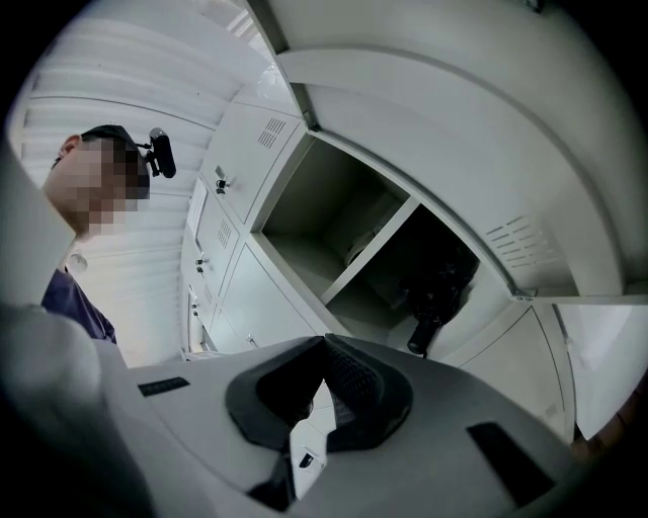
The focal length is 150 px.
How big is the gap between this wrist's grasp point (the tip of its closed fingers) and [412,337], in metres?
0.23

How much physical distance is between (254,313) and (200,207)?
43.5cm

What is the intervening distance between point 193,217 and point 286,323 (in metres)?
0.57

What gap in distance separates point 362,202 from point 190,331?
12.318 ft

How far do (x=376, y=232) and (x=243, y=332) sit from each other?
527mm

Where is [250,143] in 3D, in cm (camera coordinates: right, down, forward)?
(-18.1, -28.1, 30.0)

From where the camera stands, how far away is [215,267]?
42.9 cm

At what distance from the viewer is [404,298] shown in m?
0.54

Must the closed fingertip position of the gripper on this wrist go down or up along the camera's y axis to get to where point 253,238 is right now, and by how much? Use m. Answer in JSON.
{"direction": "up", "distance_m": 0.097}

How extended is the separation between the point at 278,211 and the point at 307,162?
0.467 ft

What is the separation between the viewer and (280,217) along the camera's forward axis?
40.0cm

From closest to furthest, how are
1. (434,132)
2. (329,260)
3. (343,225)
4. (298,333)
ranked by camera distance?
(434,132) < (298,333) < (329,260) < (343,225)

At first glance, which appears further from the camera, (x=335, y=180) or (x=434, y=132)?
(x=335, y=180)

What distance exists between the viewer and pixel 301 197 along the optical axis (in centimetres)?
39.3

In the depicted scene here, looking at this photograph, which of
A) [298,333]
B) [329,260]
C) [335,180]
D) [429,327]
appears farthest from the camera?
[329,260]

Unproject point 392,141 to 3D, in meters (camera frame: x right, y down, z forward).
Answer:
(0.079, -0.137, 0.144)

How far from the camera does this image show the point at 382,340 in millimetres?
355

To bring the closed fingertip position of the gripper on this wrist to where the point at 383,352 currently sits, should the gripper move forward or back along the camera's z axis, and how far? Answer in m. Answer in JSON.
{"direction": "back", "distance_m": 0.030}

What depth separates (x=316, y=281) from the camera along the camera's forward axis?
0.39 metres

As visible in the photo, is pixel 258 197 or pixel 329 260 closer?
pixel 258 197

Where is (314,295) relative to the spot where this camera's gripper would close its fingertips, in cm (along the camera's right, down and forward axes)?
(-1.2, 1.8, 17.7)

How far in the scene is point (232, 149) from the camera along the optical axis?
33.9 cm

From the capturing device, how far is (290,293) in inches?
11.06

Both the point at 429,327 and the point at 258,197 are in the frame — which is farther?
the point at 258,197

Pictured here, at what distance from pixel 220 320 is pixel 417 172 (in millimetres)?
665

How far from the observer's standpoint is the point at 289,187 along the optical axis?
0.33m

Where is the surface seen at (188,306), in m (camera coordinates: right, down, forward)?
(-2.266, 0.799, 1.997)
